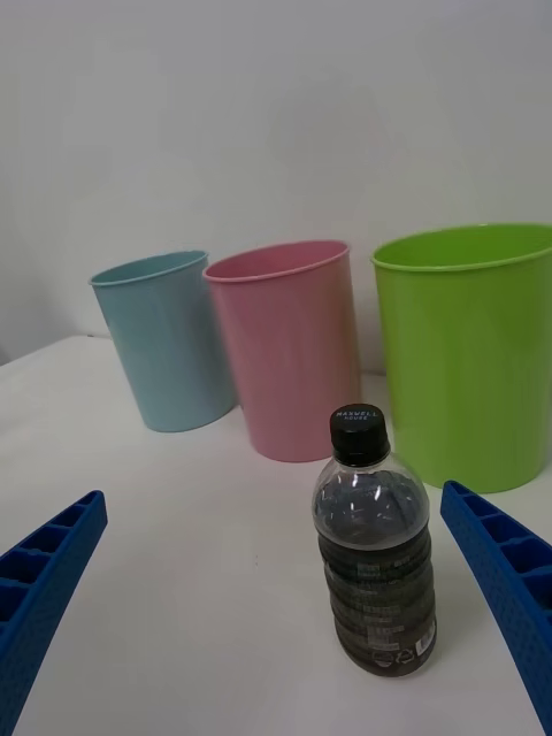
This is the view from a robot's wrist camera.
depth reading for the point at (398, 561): 24.8 cm
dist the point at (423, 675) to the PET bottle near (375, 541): 12.3 cm
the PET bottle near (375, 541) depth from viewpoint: 24.3 cm
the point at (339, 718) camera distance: 27.6 cm
